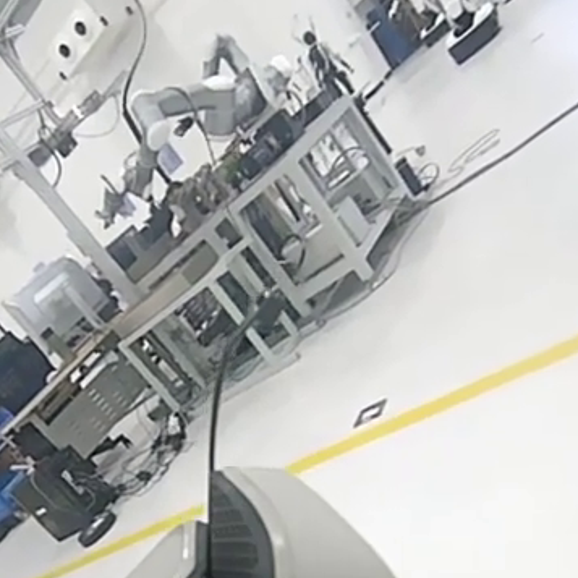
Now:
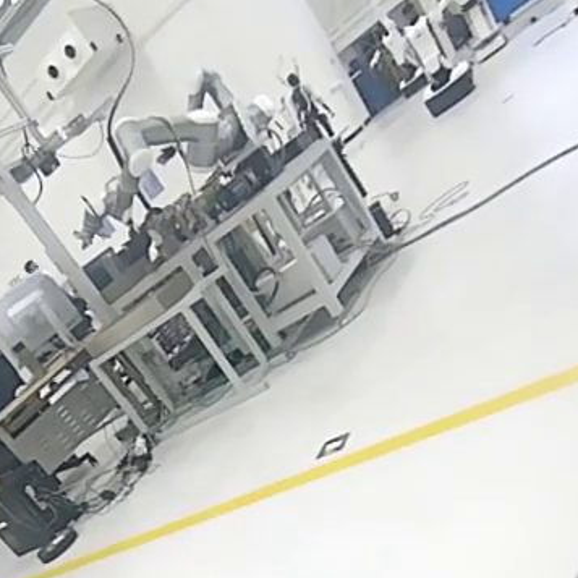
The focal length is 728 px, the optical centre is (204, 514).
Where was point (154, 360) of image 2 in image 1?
[183, 337]
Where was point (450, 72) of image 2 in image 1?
[474, 15]
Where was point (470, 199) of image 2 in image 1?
[501, 148]
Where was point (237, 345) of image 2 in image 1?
[266, 317]
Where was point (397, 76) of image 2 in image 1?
[417, 25]
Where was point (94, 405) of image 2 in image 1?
[125, 386]
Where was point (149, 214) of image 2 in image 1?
[170, 189]
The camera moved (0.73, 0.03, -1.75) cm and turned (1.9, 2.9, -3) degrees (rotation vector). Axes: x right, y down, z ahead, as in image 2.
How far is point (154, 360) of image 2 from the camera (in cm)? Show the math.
In image 1: (183, 337)
Lens distortion: small
With the camera's turn undone = (183, 337) rotated by (-1.9, -2.9, 3) degrees = (155, 360)
Shift in x = 155 - 154 = 1 px, too small to triangulate
Depth ~ 431.0 cm
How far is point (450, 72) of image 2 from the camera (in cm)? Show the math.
In image 1: (474, 15)
Lens distortion: too large to triangulate
Depth ~ 575.7 cm
